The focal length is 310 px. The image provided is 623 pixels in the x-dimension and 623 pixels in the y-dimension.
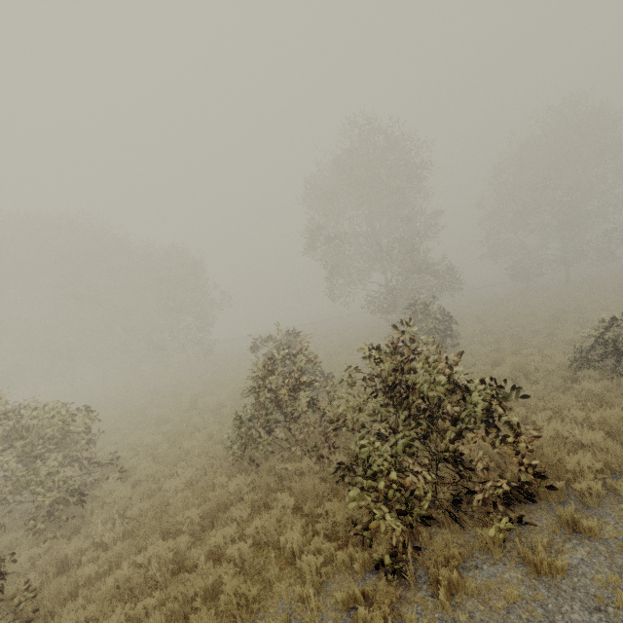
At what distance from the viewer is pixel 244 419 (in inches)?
341

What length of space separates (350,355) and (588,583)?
53.4 ft

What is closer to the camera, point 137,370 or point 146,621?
point 146,621

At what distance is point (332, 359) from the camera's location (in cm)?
2094

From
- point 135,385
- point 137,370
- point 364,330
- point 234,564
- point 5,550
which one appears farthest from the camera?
point 137,370

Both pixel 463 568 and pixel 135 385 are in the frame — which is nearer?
pixel 463 568

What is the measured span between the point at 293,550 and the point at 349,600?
152 centimetres

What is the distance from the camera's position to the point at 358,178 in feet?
81.7

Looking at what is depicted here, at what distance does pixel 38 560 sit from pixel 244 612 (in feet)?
18.7

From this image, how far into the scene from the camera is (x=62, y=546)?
673 cm

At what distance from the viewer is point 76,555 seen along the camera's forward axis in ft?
22.5

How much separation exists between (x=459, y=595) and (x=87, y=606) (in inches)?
239

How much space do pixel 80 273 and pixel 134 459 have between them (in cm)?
2290

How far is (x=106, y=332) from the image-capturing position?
97.6 feet

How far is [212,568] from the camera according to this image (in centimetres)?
593

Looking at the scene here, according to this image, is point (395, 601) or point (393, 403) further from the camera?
point (393, 403)

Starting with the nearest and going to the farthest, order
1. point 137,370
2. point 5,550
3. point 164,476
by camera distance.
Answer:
1. point 5,550
2. point 164,476
3. point 137,370

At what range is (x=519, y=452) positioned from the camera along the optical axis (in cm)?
565
